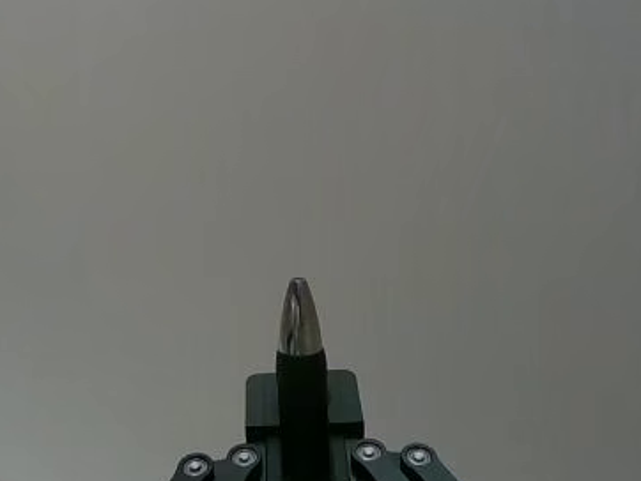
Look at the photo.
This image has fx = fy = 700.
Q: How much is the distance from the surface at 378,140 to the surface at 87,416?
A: 27.8 centimeters
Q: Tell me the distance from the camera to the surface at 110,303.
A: 41.0 centimeters
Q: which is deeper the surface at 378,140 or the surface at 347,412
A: the surface at 378,140
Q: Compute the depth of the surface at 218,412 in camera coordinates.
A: 37.5 centimeters
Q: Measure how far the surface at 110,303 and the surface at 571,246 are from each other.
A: 26.7 centimeters
